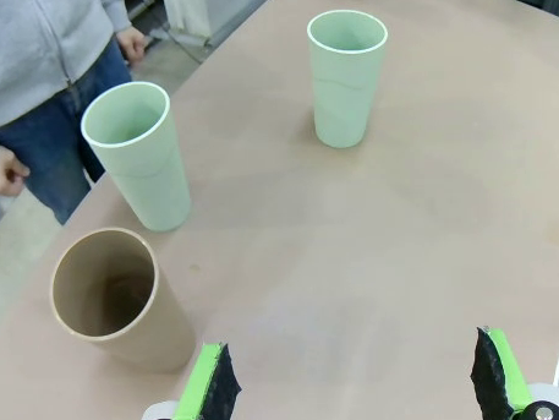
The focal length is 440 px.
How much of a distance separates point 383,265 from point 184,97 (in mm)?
386

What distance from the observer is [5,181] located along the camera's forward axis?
67.0 centimetres

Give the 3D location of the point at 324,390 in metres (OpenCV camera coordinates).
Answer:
(0.041, 0.170, 0.396)

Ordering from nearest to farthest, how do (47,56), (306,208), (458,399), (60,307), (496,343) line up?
1. (496,343)
2. (60,307)
3. (458,399)
4. (306,208)
5. (47,56)

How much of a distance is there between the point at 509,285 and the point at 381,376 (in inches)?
7.18

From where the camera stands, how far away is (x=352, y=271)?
18.41 inches

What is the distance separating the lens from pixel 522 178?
0.531 metres

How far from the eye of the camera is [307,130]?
0.591m

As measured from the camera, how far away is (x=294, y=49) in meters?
0.703

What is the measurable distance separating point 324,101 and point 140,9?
2.523 metres

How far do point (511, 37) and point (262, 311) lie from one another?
2.278ft

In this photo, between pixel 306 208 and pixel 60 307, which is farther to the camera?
pixel 306 208

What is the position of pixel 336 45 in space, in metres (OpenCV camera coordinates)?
(0.068, -0.199, 0.512)

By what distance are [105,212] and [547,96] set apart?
0.695m

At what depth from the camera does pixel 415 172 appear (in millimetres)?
542

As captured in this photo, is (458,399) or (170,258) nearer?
(458,399)

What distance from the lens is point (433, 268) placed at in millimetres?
464

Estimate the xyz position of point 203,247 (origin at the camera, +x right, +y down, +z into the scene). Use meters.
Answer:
(-0.085, 0.042, 0.494)

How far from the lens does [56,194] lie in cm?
84.8

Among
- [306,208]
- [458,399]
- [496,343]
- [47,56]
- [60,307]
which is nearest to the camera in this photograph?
[496,343]

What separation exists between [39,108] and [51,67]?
79mm

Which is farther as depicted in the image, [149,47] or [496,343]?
[149,47]

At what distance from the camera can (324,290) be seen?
45.7cm
